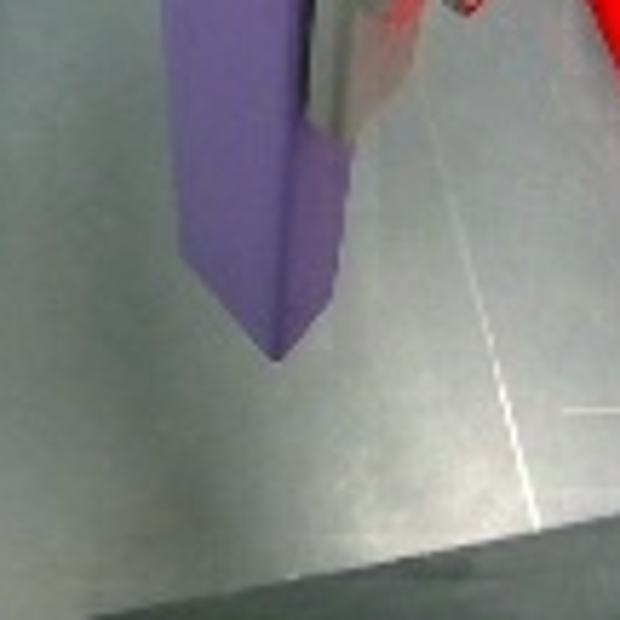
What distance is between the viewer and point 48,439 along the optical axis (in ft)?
0.917

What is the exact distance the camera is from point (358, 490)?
28.0 centimetres

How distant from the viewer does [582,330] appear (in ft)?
0.986

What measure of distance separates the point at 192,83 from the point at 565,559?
0.507ft

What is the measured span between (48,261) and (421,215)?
128 mm

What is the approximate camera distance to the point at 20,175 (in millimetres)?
310

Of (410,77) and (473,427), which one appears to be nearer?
(473,427)

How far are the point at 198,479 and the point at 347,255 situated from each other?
0.076 m

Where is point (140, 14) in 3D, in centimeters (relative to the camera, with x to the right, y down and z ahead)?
(-6.5, -8.6, 33.6)

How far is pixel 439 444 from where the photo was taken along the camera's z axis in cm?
28.6

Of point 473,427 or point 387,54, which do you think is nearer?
point 387,54

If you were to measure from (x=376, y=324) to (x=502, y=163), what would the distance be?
0.066m

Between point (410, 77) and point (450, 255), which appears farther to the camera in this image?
point (410, 77)

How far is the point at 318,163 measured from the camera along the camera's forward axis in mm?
163

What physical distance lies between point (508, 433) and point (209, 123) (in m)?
0.156

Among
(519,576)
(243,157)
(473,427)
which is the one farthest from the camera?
(473,427)

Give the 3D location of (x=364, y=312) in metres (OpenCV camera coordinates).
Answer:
(0.017, 0.000, 0.299)

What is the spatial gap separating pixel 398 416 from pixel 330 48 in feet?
0.554

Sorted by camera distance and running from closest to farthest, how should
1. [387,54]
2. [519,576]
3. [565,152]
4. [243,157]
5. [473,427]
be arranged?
1. [387,54]
2. [243,157]
3. [519,576]
4. [473,427]
5. [565,152]

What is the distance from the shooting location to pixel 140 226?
30.6 centimetres

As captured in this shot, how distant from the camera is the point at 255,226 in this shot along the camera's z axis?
0.173m

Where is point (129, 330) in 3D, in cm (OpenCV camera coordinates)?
(-6.0, 0.5, 29.3)

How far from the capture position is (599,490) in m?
0.284
